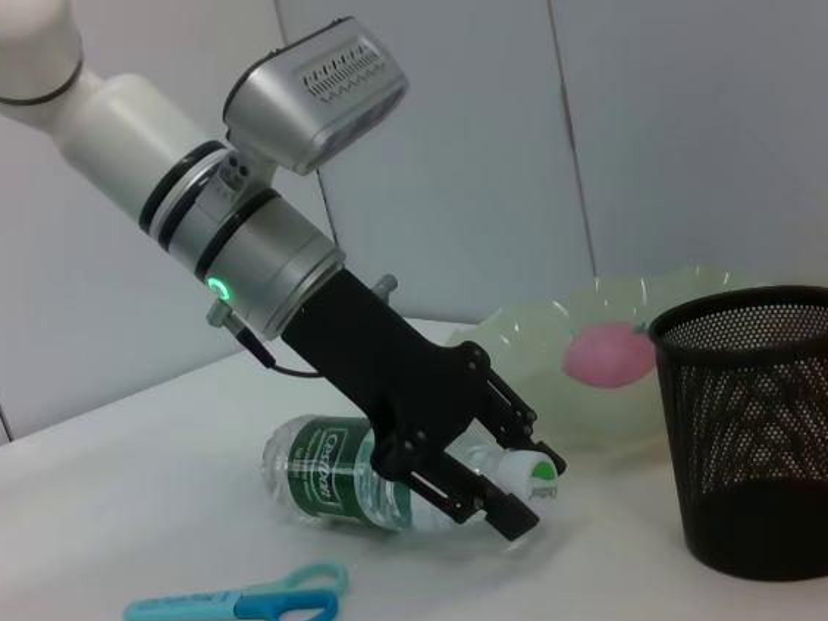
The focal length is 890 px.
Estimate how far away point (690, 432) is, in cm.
37.5
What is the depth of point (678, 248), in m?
0.648
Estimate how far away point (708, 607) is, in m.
0.369
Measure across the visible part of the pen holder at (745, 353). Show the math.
Physical size ≈ 12.7 cm
Edges: (738, 292), (738, 574)
Size in the image = 574 - 292 = 282 px
